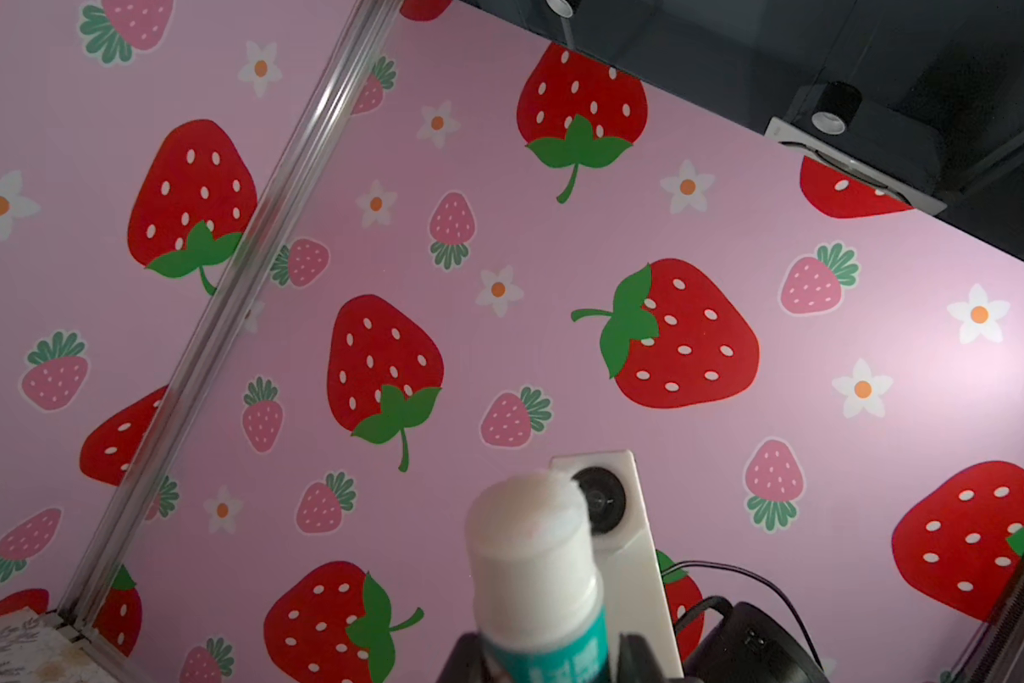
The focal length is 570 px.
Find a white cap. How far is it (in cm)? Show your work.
Pixel: (528, 538)
Edge pixels: (470, 570), (592, 555)
Size in the image = sqrt((592 - 470)**2 + (570 - 555)**2) = 123 px
True size ~ 1.6 cm
Depth = focal length * true size / size in the image = 570 * 1.6 / 123 = 7.4 cm
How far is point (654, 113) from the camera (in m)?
0.697
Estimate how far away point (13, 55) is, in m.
0.489
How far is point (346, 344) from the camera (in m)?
0.744
